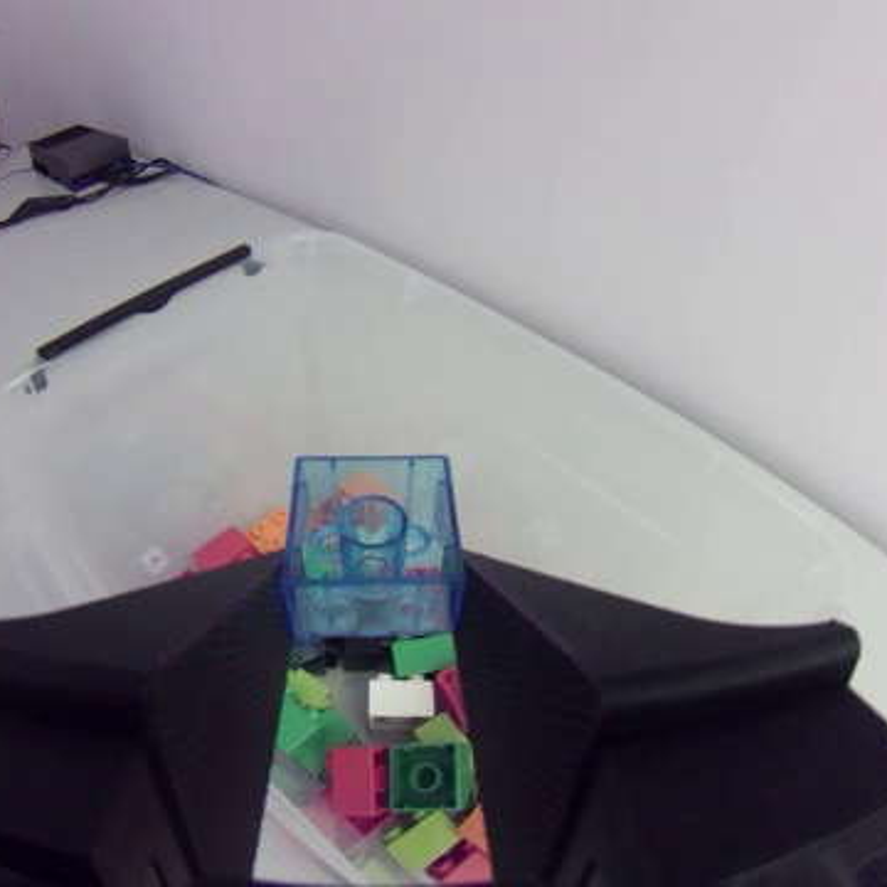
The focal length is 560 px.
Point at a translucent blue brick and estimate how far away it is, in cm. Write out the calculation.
Pixel: (373, 548)
Opposite edges: (286, 553), (461, 550)
Size in the image = sqrt((461 - 286)^2 + (553 - 550)^2) = 175 px
True size ≈ 3.2 cm
Distance from the camera = focal length * true size / size in the image = 560 * 3.2 / 175 = 10.2 cm
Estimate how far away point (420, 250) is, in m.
0.57
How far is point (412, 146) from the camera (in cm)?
49.8
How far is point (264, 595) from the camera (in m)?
0.08
